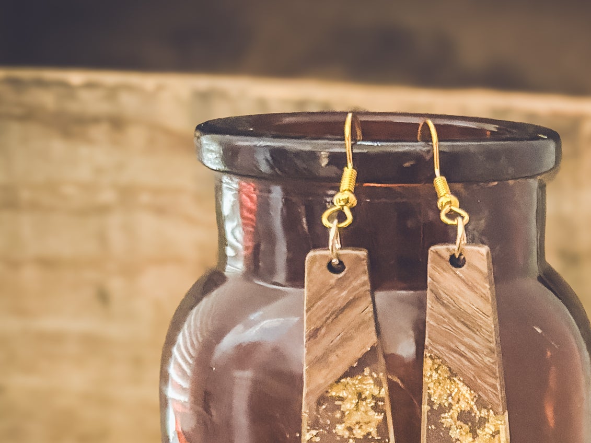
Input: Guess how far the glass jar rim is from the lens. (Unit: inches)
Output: Approx. 7.8 inches
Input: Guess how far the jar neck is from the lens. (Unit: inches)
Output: Approx. 8.0 inches
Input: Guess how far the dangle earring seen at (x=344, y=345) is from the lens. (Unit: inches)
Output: Approx. 7.6 inches
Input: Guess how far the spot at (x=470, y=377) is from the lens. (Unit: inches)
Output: Approx. 7.5 inches
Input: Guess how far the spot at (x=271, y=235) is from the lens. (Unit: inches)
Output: Approx. 8.3 inches
